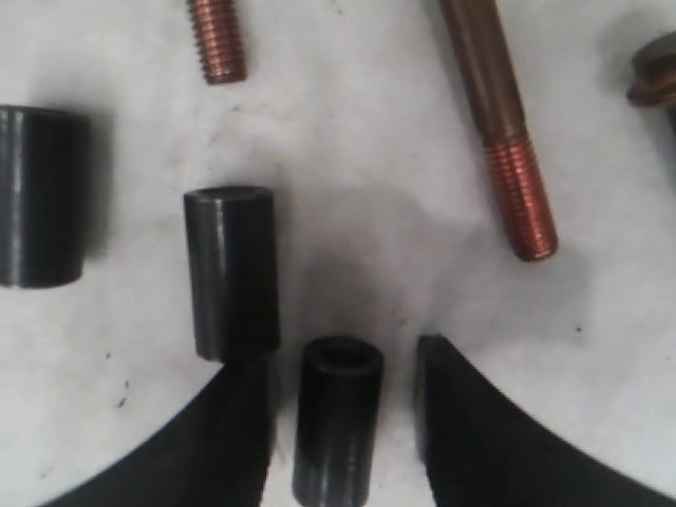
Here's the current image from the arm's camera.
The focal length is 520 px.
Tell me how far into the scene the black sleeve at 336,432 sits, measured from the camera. 11.1 centimeters
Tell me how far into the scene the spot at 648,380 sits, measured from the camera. 13.1 centimeters
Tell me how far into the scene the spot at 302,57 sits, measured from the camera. 11.1 centimeters
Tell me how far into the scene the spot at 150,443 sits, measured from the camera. 7.7 centimeters
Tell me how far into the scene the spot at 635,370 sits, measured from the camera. 13.0 centimeters
